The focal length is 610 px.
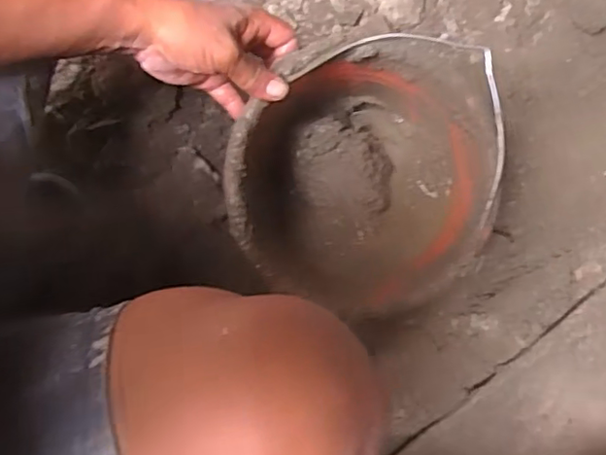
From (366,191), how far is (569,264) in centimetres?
24.5

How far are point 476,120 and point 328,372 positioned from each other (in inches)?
13.31

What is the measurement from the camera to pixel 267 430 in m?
0.267

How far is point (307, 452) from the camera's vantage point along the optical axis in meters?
0.267

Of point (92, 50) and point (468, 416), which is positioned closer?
point (92, 50)

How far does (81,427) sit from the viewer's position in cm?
29.8

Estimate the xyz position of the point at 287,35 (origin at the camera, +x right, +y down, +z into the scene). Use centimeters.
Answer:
(-1.3, -17.0, 52.1)

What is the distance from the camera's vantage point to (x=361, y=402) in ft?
0.939

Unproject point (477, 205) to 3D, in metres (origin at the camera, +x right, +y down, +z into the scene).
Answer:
(0.159, -0.021, 0.545)

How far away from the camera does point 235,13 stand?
18.77 inches

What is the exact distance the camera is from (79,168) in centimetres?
70.8

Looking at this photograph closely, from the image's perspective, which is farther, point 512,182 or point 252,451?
point 512,182

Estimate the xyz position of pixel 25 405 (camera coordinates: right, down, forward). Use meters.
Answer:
(-0.146, 0.092, 0.335)

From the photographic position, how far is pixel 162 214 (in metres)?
0.690

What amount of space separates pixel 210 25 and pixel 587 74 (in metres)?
0.483

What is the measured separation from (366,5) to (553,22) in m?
0.235

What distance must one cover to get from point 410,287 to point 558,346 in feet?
0.634

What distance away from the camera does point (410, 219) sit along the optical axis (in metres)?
0.595

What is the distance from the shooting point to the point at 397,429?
2.081 ft

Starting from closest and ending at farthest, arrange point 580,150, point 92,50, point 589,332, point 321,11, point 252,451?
point 252,451 < point 92,50 < point 589,332 < point 580,150 < point 321,11

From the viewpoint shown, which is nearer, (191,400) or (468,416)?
(191,400)

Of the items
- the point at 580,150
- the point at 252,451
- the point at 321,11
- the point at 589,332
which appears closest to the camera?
the point at 252,451

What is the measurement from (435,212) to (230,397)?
36.3 centimetres
